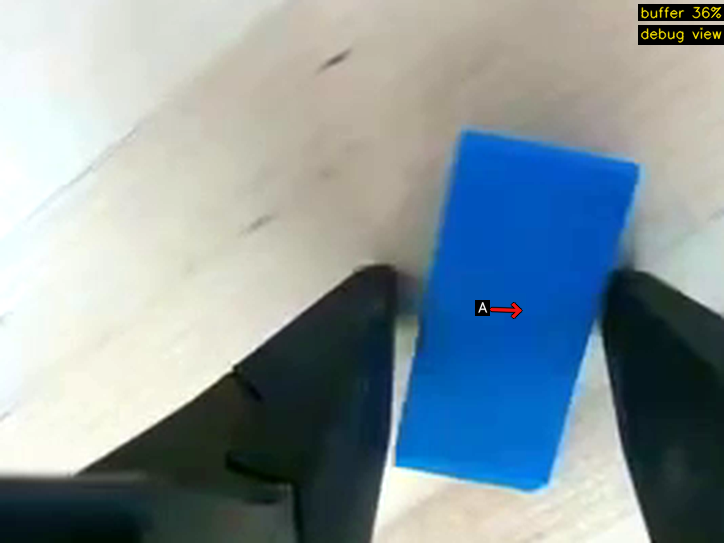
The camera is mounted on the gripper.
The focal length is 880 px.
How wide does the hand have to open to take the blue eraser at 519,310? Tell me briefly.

Edge to edge, the blue eraser at 519,310 spans 19 mm.

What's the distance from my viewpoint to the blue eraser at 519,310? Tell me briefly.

Measured from the camera, the blue eraser at 519,310 is 97 mm away.

